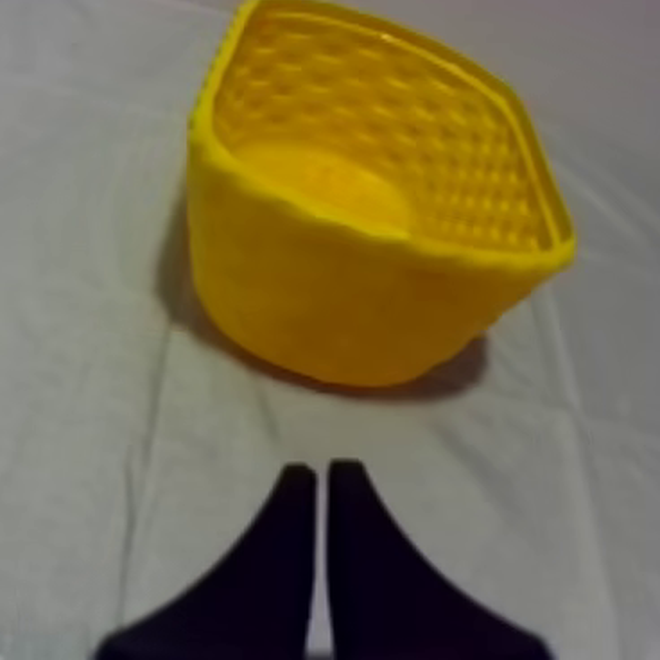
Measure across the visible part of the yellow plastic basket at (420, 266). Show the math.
Actual size ≈ 14.8 cm
Edge pixels: (190, 136), (544, 278)
Size in the image = √((544 − 190)² + (278 − 136)²) = 381 px
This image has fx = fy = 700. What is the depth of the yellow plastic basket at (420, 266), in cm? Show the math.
Distance = focal length × actual size / size in the image = 700 × 14.8 / 381 = 27.2 cm
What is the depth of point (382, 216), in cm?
42.4
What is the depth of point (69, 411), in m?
0.269
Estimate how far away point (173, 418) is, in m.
0.285
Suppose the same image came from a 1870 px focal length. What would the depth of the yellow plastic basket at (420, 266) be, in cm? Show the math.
Distance = focal length × actual size / size in the image = 1870 × 14.8 / 381 = 72.6 cm
